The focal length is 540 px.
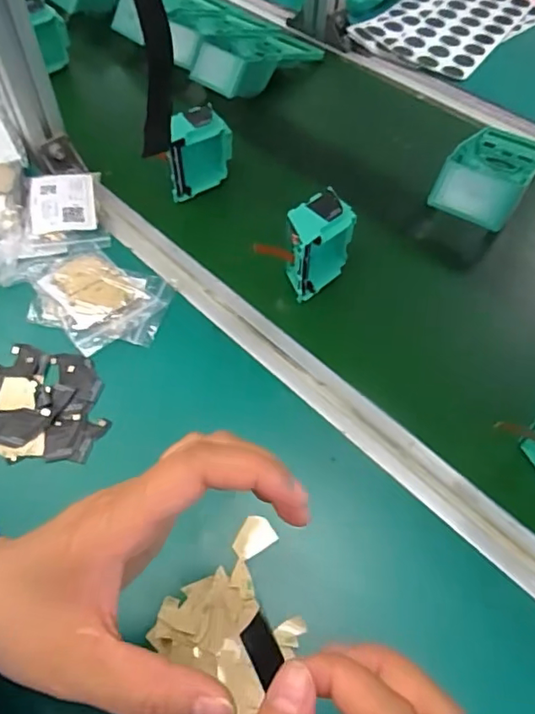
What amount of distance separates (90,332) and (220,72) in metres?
0.404

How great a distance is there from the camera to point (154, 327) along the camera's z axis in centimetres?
46.6

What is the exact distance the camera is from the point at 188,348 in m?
0.464

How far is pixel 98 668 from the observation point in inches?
7.64

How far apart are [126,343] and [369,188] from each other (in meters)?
0.327

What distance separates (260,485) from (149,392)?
9.92 inches

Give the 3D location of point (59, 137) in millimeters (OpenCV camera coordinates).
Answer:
(-220, -232, 571)

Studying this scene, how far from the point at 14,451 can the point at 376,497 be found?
27.1 cm

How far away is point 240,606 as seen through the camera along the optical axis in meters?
0.344

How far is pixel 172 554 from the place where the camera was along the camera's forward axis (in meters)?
0.366

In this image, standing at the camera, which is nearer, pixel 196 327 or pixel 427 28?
pixel 196 327

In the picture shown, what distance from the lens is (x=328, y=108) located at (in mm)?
692

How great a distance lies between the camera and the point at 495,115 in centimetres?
66.6

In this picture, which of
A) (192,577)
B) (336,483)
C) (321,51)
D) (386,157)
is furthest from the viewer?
(321,51)

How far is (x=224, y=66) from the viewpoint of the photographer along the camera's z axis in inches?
25.85

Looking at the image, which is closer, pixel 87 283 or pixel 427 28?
pixel 87 283

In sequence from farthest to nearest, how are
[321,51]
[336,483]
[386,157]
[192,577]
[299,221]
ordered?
1. [321,51]
2. [386,157]
3. [299,221]
4. [336,483]
5. [192,577]

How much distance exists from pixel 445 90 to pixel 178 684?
73.9 cm

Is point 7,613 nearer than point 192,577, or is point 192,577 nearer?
point 7,613

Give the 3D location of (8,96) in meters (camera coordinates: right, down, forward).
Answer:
(-0.256, -0.258, 0.535)

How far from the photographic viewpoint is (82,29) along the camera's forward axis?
783mm

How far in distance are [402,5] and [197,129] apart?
0.505 metres

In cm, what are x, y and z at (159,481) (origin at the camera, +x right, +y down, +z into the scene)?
(-4.1, 4.8, 20.7)
